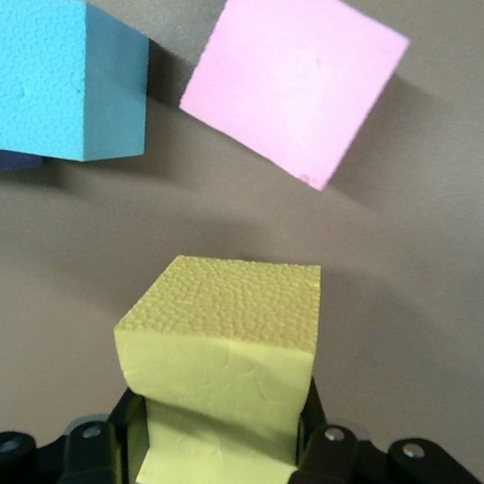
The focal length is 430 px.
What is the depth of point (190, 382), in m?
0.129
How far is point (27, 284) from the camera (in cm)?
26.3
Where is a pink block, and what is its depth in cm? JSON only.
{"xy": [293, 72], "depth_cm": 15.5}
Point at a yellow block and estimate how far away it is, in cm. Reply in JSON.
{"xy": [217, 344], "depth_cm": 12.3}
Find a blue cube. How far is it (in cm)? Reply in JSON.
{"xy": [49, 70], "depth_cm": 16.6}
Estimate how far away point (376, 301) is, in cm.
23.2
